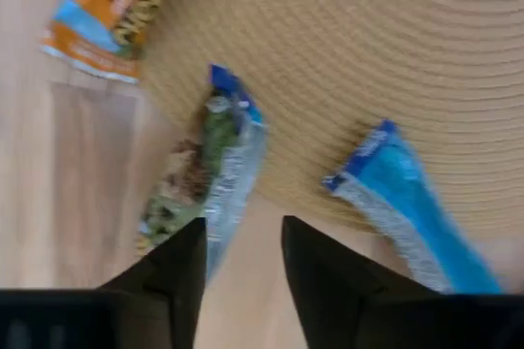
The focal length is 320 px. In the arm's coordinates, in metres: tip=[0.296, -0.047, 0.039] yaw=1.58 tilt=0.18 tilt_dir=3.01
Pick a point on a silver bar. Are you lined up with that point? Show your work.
Silver bar: at (214, 166)
Spot straight below the gripper: (235, 199)
Offset right in the image ≈ -0.011 m
Offset up in the image ≈ 0.020 m
Image right, in the arm's axes = (cos(yaw), sin(yaw)) = (cos(1.58), sin(1.58)) = (-0.009, 1.000)
Image up, in the arm's axes = (-sin(yaw), cos(yaw)) = (-1.000, -0.009)
Move = offset right · image right + offset up · image up = -0.011 · (-0.009, 1.000) + 0.020 · (-1.000, -0.009) = (-0.020, -0.011) m
Goal = tip + move = (0.296, -0.047) + (-0.020, -0.011) = (0.276, -0.058) m
Length of the move = √((-0.020)² + (-0.011)²) = 0.023 m
Lined up (within 0.02 m)? 0.023 ≥ 0.02, so no
